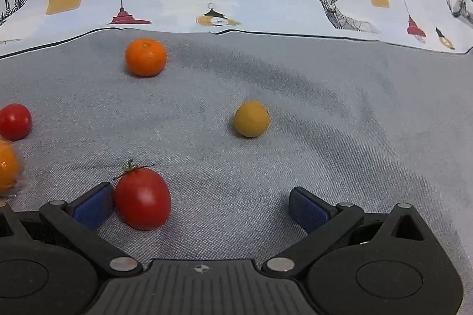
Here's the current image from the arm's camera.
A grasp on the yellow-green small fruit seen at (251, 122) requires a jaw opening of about 2.7 cm.
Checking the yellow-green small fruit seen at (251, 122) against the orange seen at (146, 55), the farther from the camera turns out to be the orange.
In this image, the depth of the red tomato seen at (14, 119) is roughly 16.5 cm.
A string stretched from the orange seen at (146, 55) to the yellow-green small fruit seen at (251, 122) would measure 11.3 cm.
